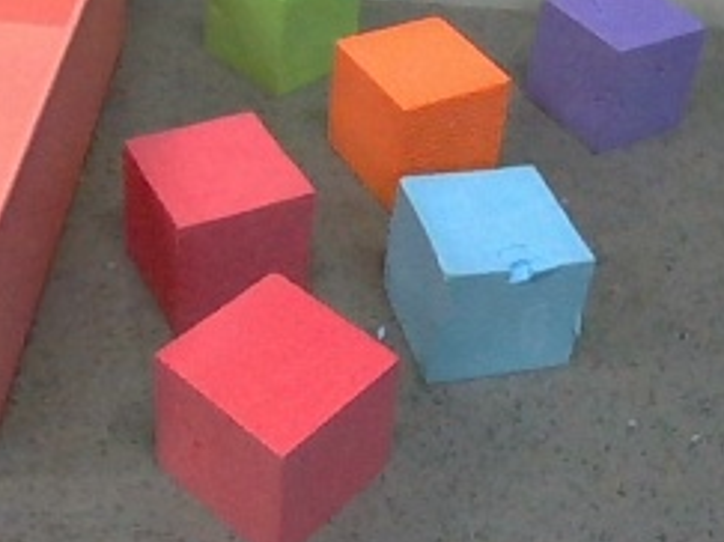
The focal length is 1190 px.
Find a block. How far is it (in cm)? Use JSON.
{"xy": [272, 391], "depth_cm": 38.1}
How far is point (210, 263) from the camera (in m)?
0.460
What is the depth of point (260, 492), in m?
0.379
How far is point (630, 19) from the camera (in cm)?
59.6
